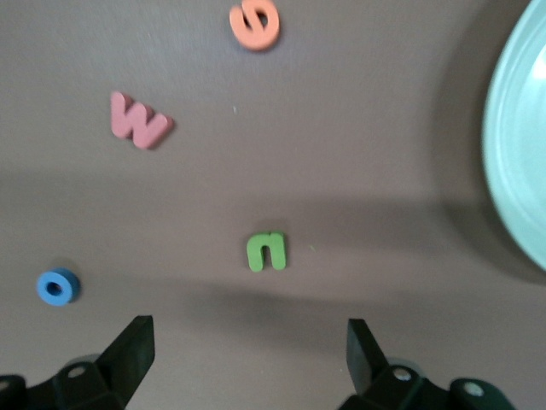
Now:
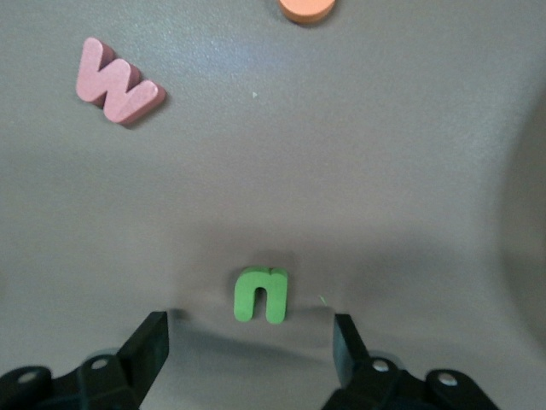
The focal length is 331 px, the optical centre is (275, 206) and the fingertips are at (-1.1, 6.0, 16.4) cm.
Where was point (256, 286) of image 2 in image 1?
[261, 245]
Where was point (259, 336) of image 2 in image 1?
[270, 281]
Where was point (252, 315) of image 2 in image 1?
[263, 266]
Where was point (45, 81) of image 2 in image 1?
[90, 128]
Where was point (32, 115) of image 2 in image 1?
[85, 153]
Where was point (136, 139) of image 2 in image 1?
[158, 156]
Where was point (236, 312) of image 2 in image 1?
[251, 265]
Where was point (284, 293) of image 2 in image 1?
[282, 247]
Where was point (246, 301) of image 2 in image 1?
[256, 257]
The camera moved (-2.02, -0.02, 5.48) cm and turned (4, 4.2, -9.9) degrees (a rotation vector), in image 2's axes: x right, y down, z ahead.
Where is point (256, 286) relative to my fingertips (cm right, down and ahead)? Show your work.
Same point in image 1: (261, 245)
Lens distortion: small
With the camera's turn undone = (261, 245) rotated by (-4, -4.2, 9.9) degrees = (228, 264)
Shift in x = 228 − 256 = -28 px
Pixels from centre = 228 − 275 = -47 px
Depth = (focal length × move right − pixels from centre × move ahead) ÷ shift = (331 × (-2.02) − (-47) × 5.48) ÷ (-28) = (-668.62 − (-257.56)) ÷ (-28) = -411.06 ÷ (-28) = 14.7 cm
Right of the camera = (x − centre x) × depth ÷ focal length = (256 − 275) × 14.7 ÷ 331 = -0.8 cm
Down from the camera = (y − centre y) × depth ÷ focal length = (286 − 206) × 14.7 ÷ 331 = 3.6 cm
From the fingertips = (right, down, depth) − fingertips = (-0.8, 3.6, 14.7) − (-1.1, 6.0, 16.4) = (0.3, -2.4, -1.7) cm
Between the fingers? no
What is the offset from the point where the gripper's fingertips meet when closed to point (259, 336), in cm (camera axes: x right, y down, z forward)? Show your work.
Same point in image 1: (270, 281)
Lens distortion: small
With the camera's turn undone = (270, 281) rotated by (-4, -4.2, 9.9) degrees = (230, 302)
Shift in y = 302 − 336 = -34 px
Pixels from centre = 302 − 206 = 96 px
Depth = (focal length × move down − pixels from centre × move ahead) ÷ shift = (331 × (-0.02) − 96 × 5.48) ÷ (-34) = (-6.62 − 526.08) ÷ (-34) = -532.7 ÷ (-34) = 15.7 cm
Right of the camera = (x − centre x) × depth ÷ focal length = (259 − 275) × 15.7 ÷ 331 = -0.8 cm
Down from the camera = (y − centre y) × depth ÷ focal length = (336 − 206) × 15.7 ÷ 331 = 6.2 cm
From the fingertips = (right, down, depth) − fingertips = (-0.8, 6.2, 15.7) − (-1.1, 6.0, 16.4) = (0.3, 0.2, -0.7) cm
Between the fingers? yes
